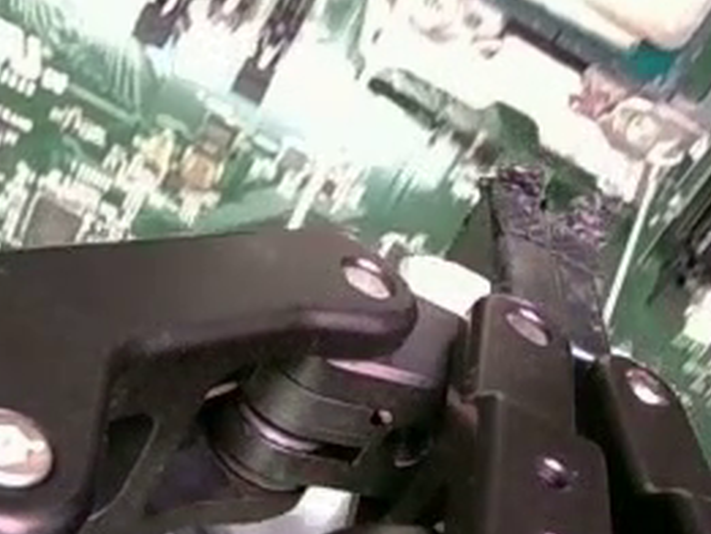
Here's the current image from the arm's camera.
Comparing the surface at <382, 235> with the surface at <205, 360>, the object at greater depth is the surface at <382, 235>.
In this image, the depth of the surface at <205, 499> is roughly 10.5 centimeters.
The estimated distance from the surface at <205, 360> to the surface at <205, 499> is 1.6 centimeters.
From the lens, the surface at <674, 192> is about 22.6 centimeters away.
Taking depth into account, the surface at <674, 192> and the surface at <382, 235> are 6.3 centimeters apart.
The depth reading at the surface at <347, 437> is 11.2 centimeters.
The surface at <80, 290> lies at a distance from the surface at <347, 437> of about 3.3 centimeters.
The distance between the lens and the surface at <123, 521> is 9.8 centimeters.
